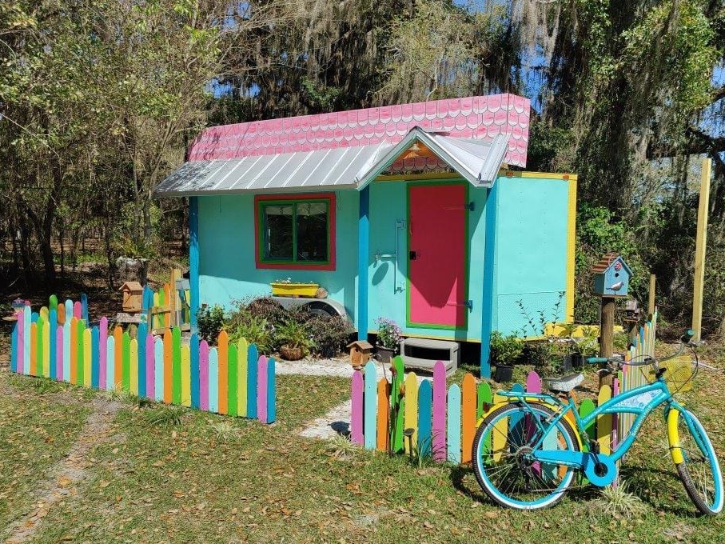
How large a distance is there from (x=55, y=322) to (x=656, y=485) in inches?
268

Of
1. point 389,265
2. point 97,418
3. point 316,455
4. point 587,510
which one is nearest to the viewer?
point 587,510

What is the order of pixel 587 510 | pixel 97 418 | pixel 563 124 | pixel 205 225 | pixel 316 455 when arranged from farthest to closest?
pixel 563 124 > pixel 205 225 > pixel 97 418 > pixel 316 455 > pixel 587 510

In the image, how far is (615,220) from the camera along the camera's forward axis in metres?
12.3

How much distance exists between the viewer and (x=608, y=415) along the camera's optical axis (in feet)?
13.4

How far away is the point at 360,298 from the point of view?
844 centimetres

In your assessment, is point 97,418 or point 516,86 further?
point 516,86

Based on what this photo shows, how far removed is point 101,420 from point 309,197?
508cm

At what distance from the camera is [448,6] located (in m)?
17.3

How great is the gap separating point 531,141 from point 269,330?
9.38 meters

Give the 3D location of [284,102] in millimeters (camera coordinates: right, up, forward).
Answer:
(-2596, 5671, 18812)

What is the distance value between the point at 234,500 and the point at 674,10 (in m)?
10.7

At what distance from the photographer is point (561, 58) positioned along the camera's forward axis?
14.7 m

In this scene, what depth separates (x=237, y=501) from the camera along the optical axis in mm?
4160

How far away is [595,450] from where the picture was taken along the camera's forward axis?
3.97 meters

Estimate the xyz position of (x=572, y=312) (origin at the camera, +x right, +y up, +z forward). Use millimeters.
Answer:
(3248, -623, 8578)

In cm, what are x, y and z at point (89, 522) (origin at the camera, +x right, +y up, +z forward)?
(-189, -174, 390)

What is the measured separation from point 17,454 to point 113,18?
8.03m

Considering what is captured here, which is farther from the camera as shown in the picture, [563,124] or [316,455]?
[563,124]

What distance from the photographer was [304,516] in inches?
155

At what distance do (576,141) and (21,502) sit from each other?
12.3m

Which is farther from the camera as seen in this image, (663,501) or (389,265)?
(389,265)

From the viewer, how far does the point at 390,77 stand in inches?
643
